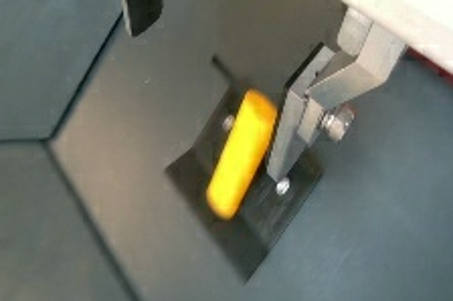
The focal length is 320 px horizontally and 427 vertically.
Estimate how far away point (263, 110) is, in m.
0.264
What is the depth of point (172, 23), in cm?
39.1
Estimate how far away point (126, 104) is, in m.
0.408
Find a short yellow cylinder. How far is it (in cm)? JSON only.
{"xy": [247, 144], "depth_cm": 27.1}
